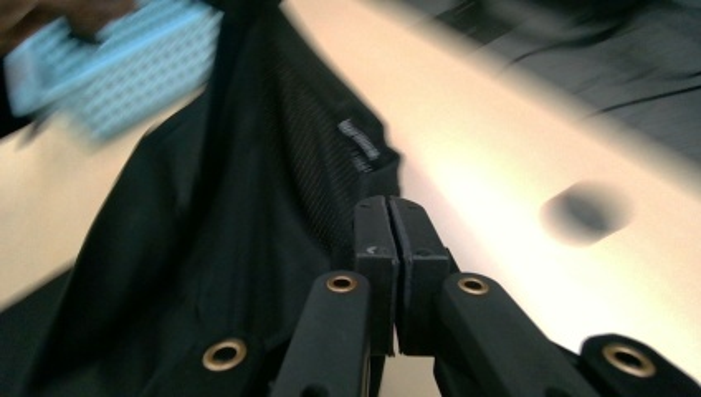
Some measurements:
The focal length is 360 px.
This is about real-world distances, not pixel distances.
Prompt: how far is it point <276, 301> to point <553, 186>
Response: 24.7 cm

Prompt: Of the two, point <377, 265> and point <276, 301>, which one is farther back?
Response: Point <276, 301>

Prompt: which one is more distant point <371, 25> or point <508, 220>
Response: Point <371, 25>

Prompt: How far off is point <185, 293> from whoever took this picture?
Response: 32.2 cm

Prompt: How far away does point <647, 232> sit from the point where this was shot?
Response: 26.3 cm

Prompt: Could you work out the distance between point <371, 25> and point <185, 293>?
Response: 39.7 cm

